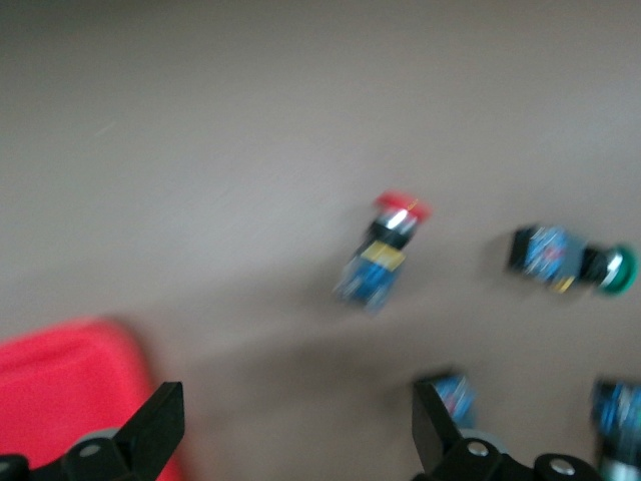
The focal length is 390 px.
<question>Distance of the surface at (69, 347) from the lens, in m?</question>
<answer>0.269 m.</answer>
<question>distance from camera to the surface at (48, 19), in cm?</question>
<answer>27.9 cm.</answer>
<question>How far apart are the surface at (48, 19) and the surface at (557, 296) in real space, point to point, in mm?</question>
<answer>437 mm.</answer>
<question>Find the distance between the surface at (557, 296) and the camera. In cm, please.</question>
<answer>30.7 cm.</answer>
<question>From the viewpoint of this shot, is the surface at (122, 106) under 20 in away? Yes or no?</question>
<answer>Yes.</answer>
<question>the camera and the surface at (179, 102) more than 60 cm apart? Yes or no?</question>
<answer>No.</answer>
